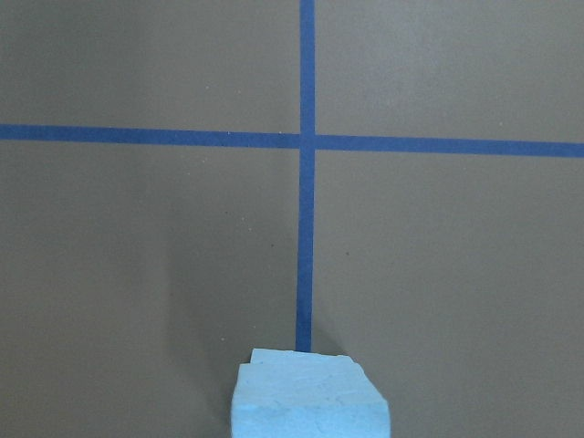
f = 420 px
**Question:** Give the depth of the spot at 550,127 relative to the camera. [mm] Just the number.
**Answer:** 285

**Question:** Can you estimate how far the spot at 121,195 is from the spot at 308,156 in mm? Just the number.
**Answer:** 123

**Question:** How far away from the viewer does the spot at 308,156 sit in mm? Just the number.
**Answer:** 277

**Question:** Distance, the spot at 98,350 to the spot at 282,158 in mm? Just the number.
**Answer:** 167

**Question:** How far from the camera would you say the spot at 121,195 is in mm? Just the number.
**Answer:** 271

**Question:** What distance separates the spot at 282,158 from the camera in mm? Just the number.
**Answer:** 276

